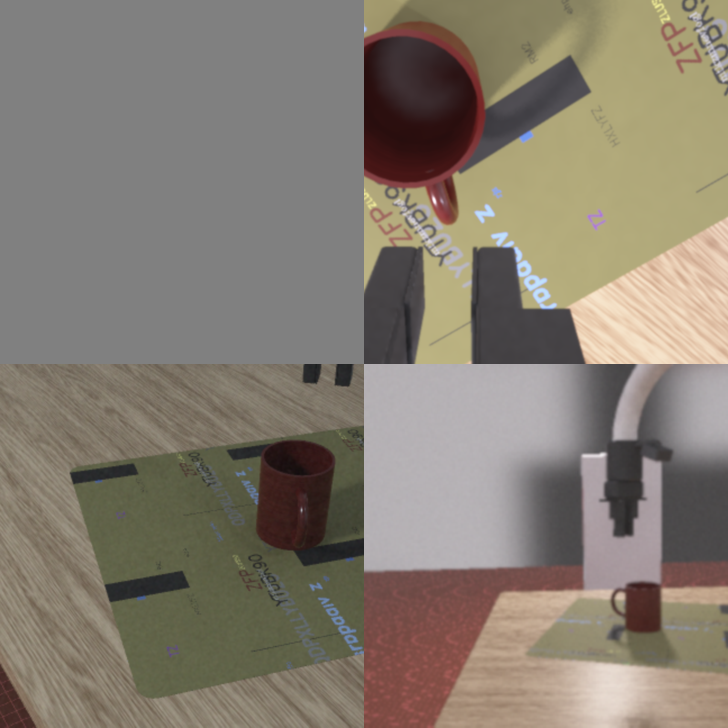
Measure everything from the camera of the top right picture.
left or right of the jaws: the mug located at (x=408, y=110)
Horizontally, the mug located at (x=408, y=110) is offset from the gripper to the left.
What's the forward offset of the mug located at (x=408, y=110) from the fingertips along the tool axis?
Looking down the gripper's axis, the fingertips are behind the mug located at (x=408, y=110) by 18.7cm.
